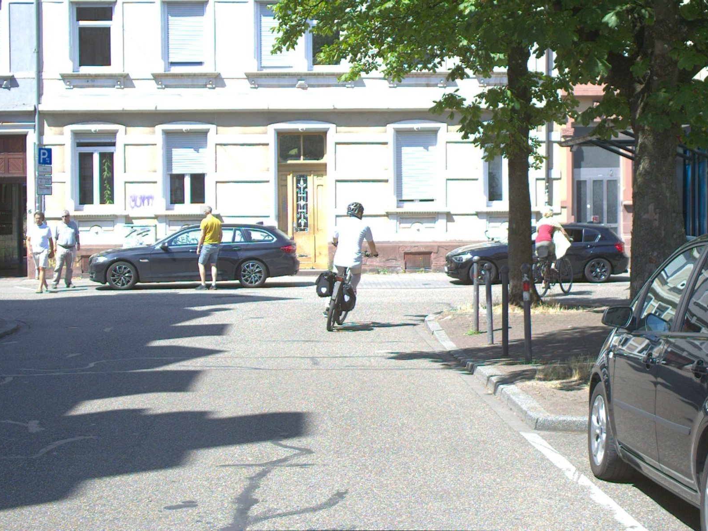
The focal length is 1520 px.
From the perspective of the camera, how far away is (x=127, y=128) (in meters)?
39.4

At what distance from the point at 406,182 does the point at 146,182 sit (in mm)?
6782

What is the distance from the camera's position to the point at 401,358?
1771 centimetres

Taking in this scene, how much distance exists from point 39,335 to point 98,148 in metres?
18.6

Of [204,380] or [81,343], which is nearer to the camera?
[204,380]

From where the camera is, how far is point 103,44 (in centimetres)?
4468

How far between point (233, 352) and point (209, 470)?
8572mm

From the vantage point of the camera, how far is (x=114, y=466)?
9.91 meters

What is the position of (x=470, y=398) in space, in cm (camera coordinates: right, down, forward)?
(106, 120, 1385)

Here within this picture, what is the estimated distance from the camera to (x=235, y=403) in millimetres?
13270

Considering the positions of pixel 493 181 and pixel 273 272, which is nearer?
pixel 273 272

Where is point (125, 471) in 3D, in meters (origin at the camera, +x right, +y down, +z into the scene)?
(-1.46, 1.31, 9.70)

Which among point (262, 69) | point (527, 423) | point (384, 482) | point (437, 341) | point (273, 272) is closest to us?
point (384, 482)

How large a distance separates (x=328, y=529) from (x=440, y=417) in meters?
4.70

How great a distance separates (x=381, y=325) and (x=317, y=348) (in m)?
3.50

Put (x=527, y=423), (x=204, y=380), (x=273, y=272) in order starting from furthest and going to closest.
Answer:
(x=273, y=272) → (x=204, y=380) → (x=527, y=423)

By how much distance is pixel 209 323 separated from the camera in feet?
74.9

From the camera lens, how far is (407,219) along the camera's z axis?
39.7m

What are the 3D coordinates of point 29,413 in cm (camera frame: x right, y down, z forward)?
(-278, 125, 1299)

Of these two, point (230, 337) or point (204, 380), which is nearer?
point (204, 380)

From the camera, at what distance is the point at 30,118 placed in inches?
1547

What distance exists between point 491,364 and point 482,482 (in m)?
6.76

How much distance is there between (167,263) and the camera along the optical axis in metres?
34.7
